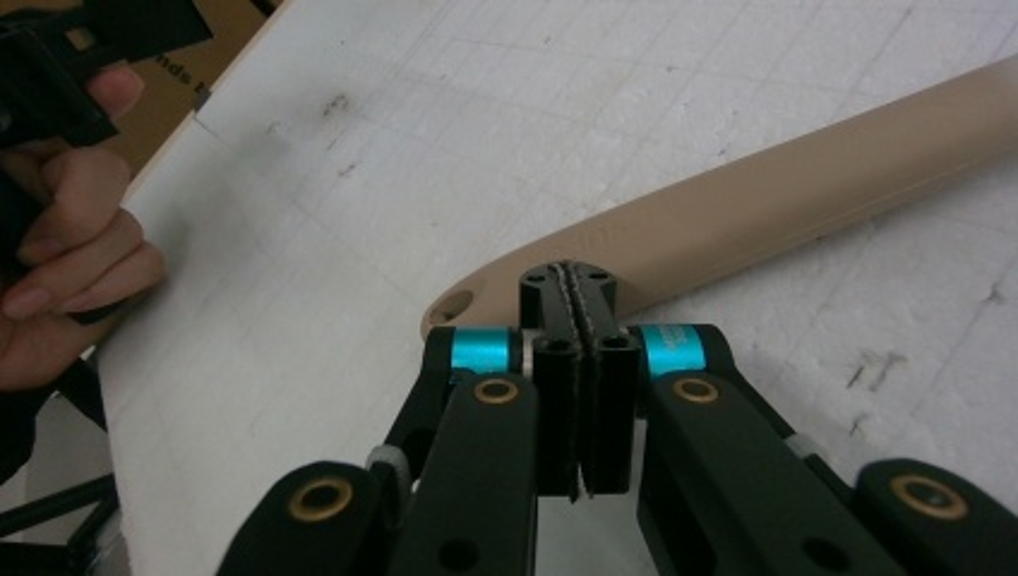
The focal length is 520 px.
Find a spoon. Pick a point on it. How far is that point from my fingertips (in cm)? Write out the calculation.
Where the fingertips would meet: at (551, 317), depth ≈ 11.2 cm
Spoon: at (767, 181), depth ≈ 9.9 cm
Ahead = object depth - fingertip depth = 9.9 - 11.2 = -1.3 cm
Right of the fingertips ≈ 4.0 cm
Down from the fingertips ≈ -2.7 cm
Straight-line distance = √(ahead² + right² + down²) = √((-1.3)² + 4.0² + (-2.7)²) = 5.0 cm
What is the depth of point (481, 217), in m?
0.155
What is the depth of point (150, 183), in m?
0.345
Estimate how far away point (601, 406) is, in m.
0.073
